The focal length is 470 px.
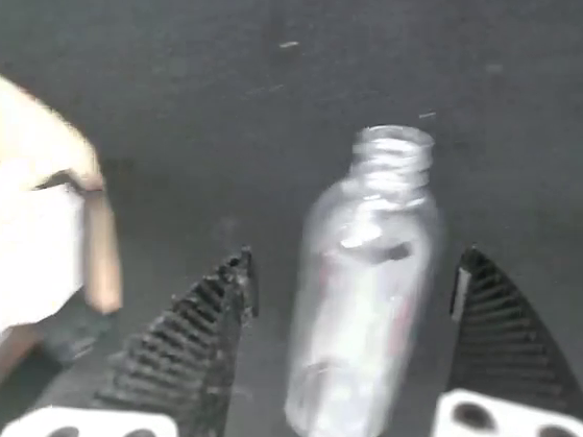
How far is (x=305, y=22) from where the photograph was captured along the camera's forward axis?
138mm

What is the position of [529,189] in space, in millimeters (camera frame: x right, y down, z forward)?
(76, -9, 150)

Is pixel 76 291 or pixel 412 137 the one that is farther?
pixel 76 291

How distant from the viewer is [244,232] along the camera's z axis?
17.7 centimetres

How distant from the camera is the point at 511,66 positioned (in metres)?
0.134

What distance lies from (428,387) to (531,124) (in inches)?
4.53

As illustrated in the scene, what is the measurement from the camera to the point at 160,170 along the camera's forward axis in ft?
0.559

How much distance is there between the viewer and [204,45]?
14.6cm

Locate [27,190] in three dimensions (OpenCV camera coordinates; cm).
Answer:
(-10.0, -1.1, 18.2)

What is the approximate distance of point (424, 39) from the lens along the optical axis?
0.440 feet

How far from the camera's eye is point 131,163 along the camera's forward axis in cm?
17.1

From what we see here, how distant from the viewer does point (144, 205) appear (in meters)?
0.179

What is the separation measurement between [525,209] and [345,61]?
76 mm

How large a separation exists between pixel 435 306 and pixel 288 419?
9.5 cm

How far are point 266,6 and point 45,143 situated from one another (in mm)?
98

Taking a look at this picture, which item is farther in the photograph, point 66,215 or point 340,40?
point 66,215

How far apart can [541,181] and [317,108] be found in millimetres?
75

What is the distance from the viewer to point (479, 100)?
14.0 centimetres

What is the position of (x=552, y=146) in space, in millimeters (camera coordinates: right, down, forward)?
(79, -22, 142)

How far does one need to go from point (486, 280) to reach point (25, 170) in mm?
167
